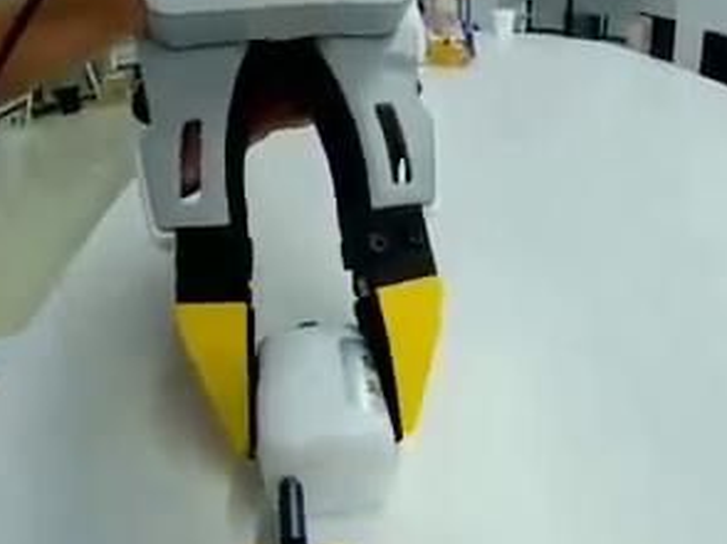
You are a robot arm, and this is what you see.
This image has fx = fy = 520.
Need to know if the surface at (x=448, y=95) is further from the camera than the surface at (x=283, y=537). Answer in JSON.
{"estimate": true}

Need to know if the surface at (x=456, y=424) is further from the camera than the surface at (x=258, y=312). Answer in JSON.
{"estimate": false}

Need to know if the surface at (x=555, y=243) is further from the camera than the surface at (x=13, y=241). Answer in JSON.
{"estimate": false}

What depth does the camera see the surface at (x=181, y=347) at? In mm, please. Answer in JSON.
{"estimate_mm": 212}

